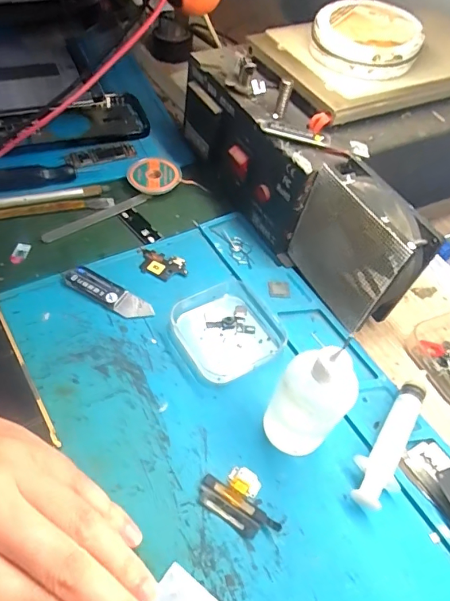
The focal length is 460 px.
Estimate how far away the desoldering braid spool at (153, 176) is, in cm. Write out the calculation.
Opposite edges: (125, 176), (181, 176)
True size across the view ≈ 4.9 cm
Size in the image = 181 − 125 = 56 px
Distance from the camera = focal length × true size ÷ size in the image = 460 × 4.9 ÷ 56 = 40.2 cm
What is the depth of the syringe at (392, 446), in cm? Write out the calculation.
Opposite edges: (406, 382), (362, 506)
True size across the view ≈ 7.4 cm
Size in the image = √((406 − 362)² + (506 − 382)²) = 132 px
Distance from the camera = focal length × true size ÷ size in the image = 460 × 7.4 ÷ 132 = 25.8 cm
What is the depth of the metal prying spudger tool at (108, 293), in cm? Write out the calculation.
Opposite edges: (67, 271), (149, 317)
True size across the view ≈ 6.6 cm
Size in the image = √((149 − 67)² + (317 − 271)²) = 94 px
Distance from the camera = focal length × true size ÷ size in the image = 460 × 6.6 ÷ 94 = 32.3 cm
